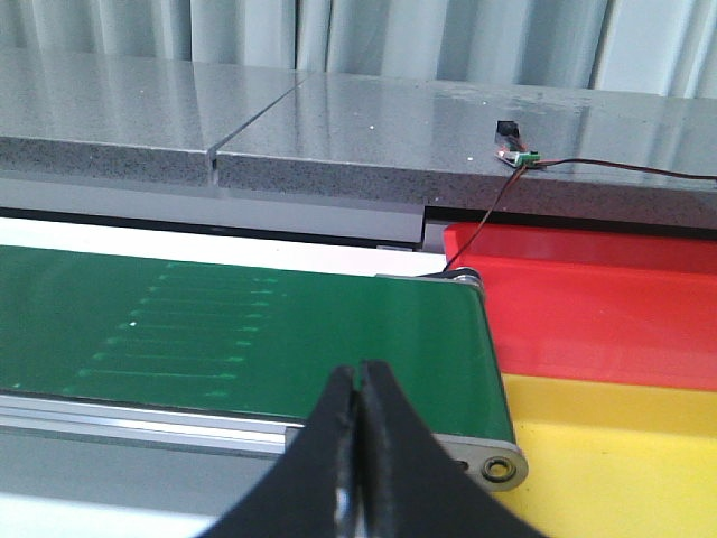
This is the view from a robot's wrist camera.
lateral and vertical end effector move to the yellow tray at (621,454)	right: 6 in and down: 7 in
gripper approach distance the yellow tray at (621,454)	7 in
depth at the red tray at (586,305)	20 in
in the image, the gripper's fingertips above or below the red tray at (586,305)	below
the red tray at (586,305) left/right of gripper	right
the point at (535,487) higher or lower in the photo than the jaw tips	lower
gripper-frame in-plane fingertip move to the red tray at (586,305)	right: 8 in and down: 6 in
